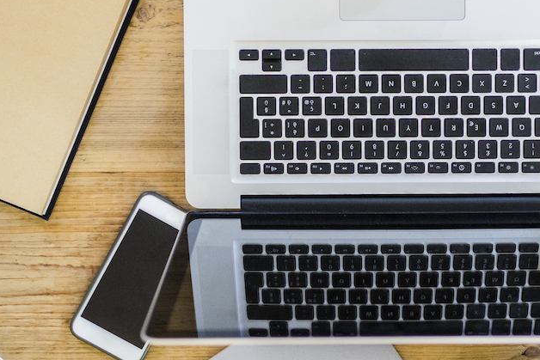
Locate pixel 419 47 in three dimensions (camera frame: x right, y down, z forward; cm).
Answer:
(16, -14, 70)

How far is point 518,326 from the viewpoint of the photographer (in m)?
0.64

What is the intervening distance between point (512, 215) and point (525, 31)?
0.20 m

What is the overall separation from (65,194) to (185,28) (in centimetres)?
24

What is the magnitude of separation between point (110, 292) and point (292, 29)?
1.17ft

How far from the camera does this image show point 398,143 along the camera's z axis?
0.71 m

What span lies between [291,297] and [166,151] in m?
0.23

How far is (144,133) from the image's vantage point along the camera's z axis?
80 cm

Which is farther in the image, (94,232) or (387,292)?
(94,232)

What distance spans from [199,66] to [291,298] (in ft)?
0.88

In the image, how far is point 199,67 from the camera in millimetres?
744

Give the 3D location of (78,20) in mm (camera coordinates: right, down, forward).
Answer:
(-209, -180, 786)

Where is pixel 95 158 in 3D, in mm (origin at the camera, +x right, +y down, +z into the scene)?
(-194, -26, 807)

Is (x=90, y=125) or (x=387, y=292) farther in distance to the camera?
(x=90, y=125)

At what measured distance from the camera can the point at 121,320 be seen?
796 mm

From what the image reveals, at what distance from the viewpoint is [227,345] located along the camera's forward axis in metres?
0.78

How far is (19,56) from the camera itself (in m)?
0.79

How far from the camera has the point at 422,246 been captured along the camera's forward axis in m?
0.68

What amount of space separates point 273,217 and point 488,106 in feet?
0.85

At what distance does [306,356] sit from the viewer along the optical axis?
2.50ft
